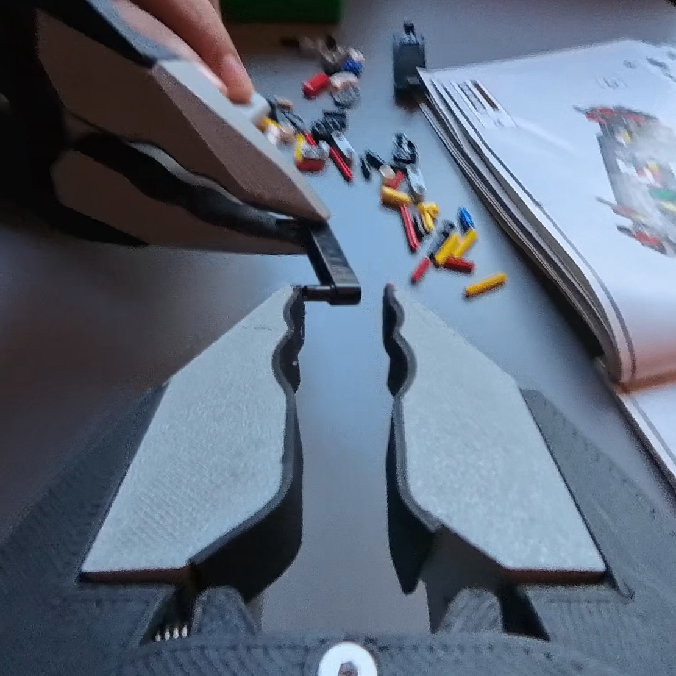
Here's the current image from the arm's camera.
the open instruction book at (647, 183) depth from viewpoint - 0.268m
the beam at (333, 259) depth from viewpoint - 0.151m
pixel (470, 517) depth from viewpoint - 0.070m
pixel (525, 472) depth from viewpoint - 0.077m
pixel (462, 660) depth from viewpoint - 0.051m
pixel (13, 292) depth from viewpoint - 0.252m
